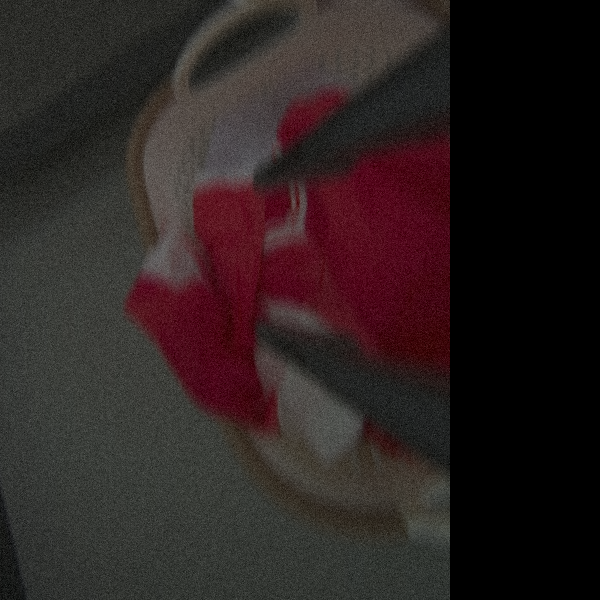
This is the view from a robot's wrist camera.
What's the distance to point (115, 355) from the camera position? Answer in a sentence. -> From where the picture was taken, point (115, 355) is about 36.2 cm away.
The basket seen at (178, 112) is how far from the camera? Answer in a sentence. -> In this image, the depth of the basket seen at (178, 112) is roughly 22.0 cm.
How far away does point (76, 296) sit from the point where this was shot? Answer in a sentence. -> The estimated depth of point (76, 296) from the camera is 39.1 cm.
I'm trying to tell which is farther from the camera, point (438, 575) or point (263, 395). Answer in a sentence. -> Checking point (438, 575) against point (263, 395), the farther from the camera turns out to be point (438, 575).
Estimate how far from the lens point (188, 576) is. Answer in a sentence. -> Point (188, 576) sits 30.6 cm from the camera.
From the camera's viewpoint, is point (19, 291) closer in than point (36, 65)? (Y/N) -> N
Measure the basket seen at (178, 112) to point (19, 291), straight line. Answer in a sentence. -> A straight line from the basket seen at (178, 112) to point (19, 291) would be 33.3 cm long.
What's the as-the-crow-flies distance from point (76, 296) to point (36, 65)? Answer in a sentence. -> The distance of point (76, 296) from point (36, 65) is about 24.4 cm.
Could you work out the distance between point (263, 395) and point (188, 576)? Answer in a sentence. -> The distance separating point (263, 395) and point (188, 576) is roughly 24.1 cm.
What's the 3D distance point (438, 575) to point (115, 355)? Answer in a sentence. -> Measured point to point, point (438, 575) and point (115, 355) are 34.6 cm apart.
